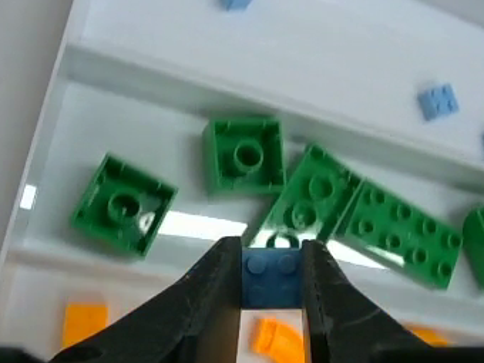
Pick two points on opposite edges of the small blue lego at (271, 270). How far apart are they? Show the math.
Actual size ≈ 1.5 cm
Endpoints: (271, 248), (271, 308)
Apparent size = 308 - 248 = 60 px
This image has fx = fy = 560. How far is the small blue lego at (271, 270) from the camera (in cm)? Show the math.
Distance from the camera = focal length * actual size / apparent size = 560 * 1.5 / 60 = 14.0 cm
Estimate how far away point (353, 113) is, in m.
0.29
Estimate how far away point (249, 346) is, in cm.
24.9
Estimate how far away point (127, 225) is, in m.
0.22
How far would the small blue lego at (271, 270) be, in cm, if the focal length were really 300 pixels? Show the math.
Distance from the camera = focal length * actual size / apparent size = 300 * 1.5 / 60 = 7.5 cm
